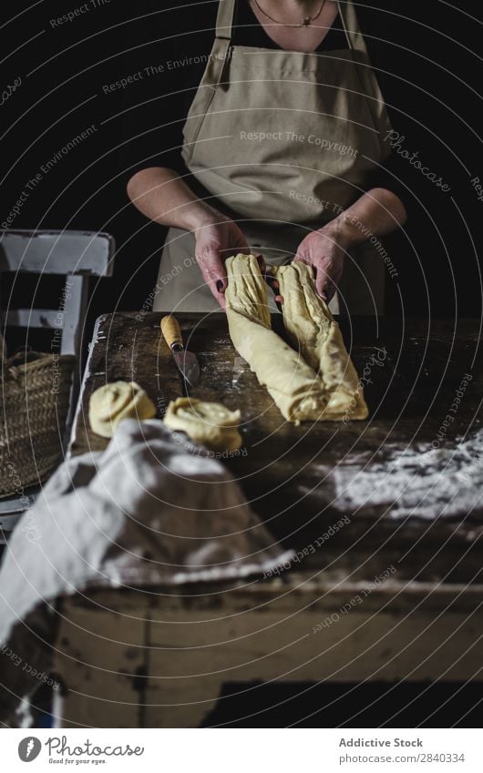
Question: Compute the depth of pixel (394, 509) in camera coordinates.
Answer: Maybe 157.7cm.

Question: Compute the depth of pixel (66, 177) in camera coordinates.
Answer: Maybe 262.4cm.

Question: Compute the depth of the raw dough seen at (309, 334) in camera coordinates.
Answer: Maybe 196.1cm.

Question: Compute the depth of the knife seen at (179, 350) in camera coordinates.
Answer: Maybe 193.3cm.

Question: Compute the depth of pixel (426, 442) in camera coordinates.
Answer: Maybe 173.0cm.

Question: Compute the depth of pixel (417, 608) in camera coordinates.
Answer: Maybe 146.8cm.

